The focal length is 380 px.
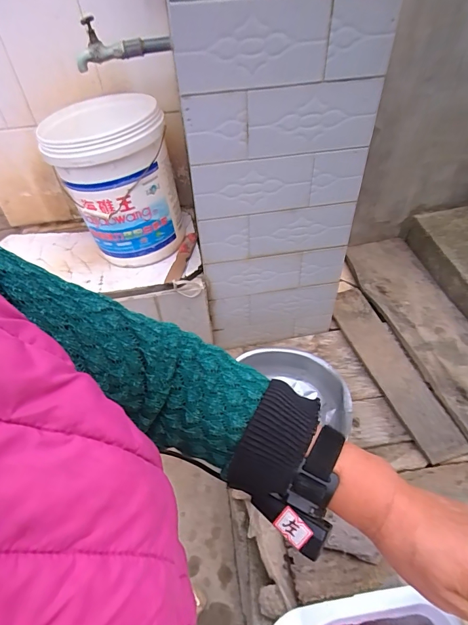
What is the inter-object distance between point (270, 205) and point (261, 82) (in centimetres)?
27.3

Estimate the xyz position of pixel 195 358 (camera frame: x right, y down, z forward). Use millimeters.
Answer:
(-33, 39, 319)

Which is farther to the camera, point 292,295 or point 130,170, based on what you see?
point 292,295

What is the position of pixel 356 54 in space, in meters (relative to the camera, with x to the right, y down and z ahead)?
(0.232, -0.488, 0.723)

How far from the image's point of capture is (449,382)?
3.726ft

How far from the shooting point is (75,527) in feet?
0.49

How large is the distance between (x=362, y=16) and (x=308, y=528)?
0.80m

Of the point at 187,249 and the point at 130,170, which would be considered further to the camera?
the point at 187,249

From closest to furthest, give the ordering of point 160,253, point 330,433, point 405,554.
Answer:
point 405,554 → point 330,433 → point 160,253

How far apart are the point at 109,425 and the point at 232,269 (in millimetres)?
887

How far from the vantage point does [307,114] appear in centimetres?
78.5

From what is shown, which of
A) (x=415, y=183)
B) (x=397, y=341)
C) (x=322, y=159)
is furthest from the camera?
(x=415, y=183)

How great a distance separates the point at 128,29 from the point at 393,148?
95.9 centimetres

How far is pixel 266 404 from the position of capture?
0.31 m

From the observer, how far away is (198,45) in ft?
2.18

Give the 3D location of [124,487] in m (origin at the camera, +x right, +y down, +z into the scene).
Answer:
(-0.049, 0.079, 0.172)

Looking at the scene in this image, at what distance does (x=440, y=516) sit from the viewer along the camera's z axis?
28.7 cm

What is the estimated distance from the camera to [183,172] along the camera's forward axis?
4.045ft

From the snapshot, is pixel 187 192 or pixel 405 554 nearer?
pixel 405 554

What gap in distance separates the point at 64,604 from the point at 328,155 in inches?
35.20

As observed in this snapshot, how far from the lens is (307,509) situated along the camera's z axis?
32.1cm

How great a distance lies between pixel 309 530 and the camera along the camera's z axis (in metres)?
0.31

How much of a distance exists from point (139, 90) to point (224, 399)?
3.328ft
